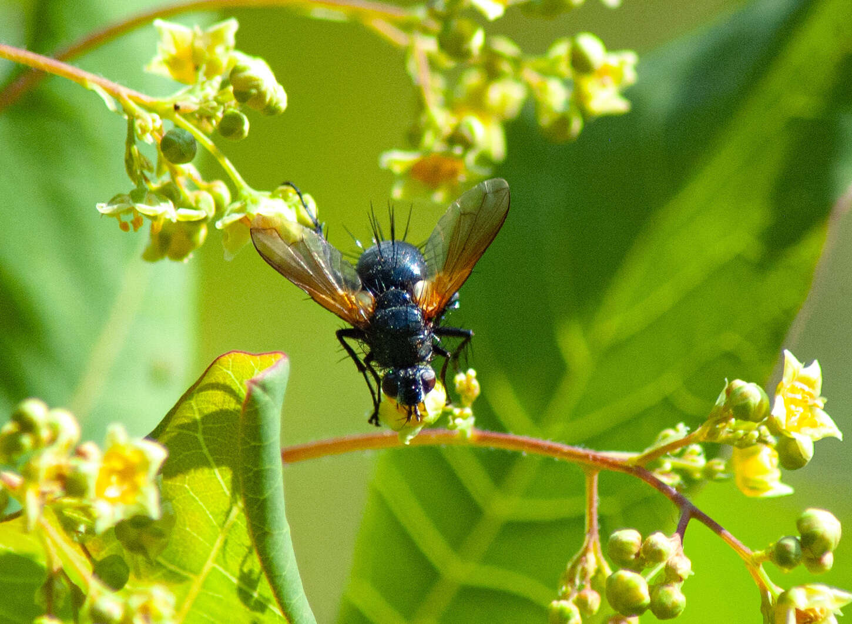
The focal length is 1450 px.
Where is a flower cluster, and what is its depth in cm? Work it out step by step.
Pixel: (497, 99)
Edge pixels: (382, 155), (633, 53)
Span in pixels = √((633 − 382)² + (155 − 53)²) = 271 px
Real span ≈ 1.2 cm
Distance = focal length × real span ÷ span in pixels = 1450 × 1.2 ÷ 271 = 6.4 cm
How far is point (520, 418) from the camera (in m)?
0.066
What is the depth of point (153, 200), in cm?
5.2
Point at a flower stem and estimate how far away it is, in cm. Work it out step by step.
Pixel: (520, 446)
Edge pixels: (281, 449), (748, 548)
Span in pixels = √((748 − 281)² + (548 − 449)²) = 477 px
Real span ≈ 1.7 cm
Distance = focal length × real span ÷ span in pixels = 1450 × 1.7 ÷ 477 = 5.2 cm
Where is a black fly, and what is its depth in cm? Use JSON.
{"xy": [392, 288], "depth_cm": 6.5}
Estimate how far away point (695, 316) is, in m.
0.066
